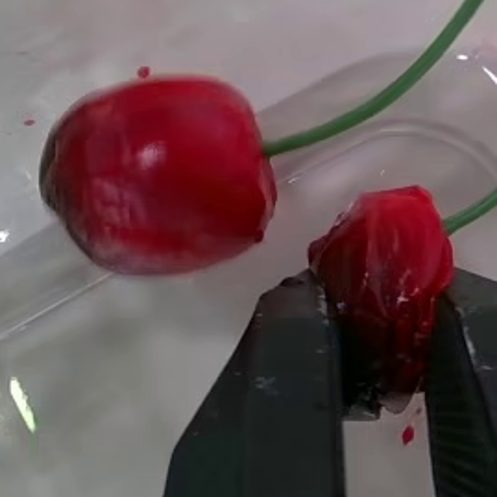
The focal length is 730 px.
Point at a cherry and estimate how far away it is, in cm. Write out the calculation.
Pixel: (156, 178)
Endpoints: (52, 209), (261, 146)
Apparent size = √((261 - 52)² + (209 - 146)²) = 218 px
Real size ≈ 2.9 cm
Distance from the camera = focal length × real size / apparent size = 730 × 2.9 / 218 = 9.7 cm
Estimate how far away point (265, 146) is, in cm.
10.8
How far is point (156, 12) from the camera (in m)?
0.118
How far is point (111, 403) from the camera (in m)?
0.112
